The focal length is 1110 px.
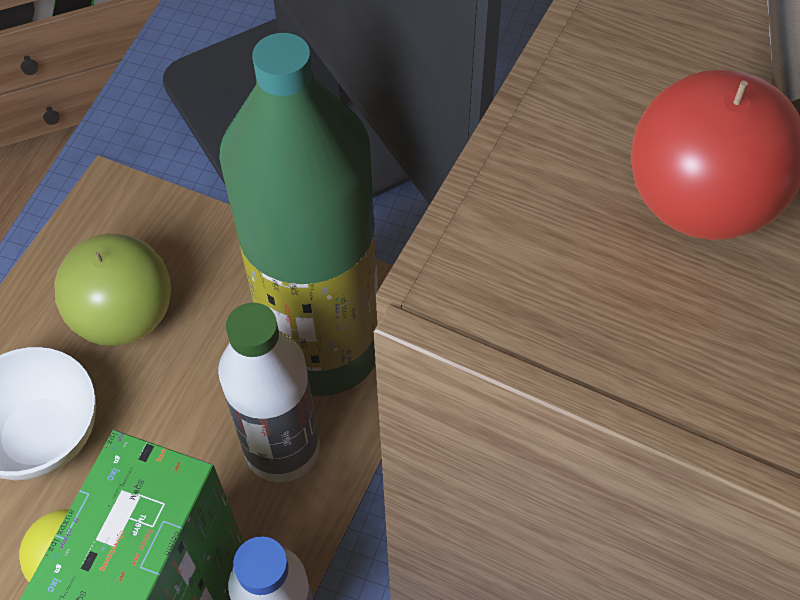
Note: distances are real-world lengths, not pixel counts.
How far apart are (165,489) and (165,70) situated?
1.612 feet

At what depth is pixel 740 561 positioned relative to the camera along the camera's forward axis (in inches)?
17.10

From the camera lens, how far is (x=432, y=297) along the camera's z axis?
1.415 ft

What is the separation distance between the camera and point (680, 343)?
41.9 centimetres

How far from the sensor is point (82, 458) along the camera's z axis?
796 millimetres

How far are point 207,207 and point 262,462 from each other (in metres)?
0.251

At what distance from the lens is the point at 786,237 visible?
1.457 feet

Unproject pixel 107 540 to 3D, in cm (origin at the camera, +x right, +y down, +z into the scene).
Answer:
(-15.7, 12.9, 59.2)

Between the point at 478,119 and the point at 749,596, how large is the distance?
0.924 feet

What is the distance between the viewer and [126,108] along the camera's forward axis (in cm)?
97.4

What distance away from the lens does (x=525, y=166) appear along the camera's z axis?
0.464m

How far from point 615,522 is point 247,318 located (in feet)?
0.902

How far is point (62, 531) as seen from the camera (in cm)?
59.5

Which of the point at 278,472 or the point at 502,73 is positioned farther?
the point at 502,73

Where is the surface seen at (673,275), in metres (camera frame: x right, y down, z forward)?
(0.108, -0.010, 0.435)

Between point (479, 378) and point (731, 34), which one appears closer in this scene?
point (479, 378)

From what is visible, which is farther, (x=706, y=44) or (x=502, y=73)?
(x=502, y=73)

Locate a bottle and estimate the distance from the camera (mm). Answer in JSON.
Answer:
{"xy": [268, 395], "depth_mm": 677}
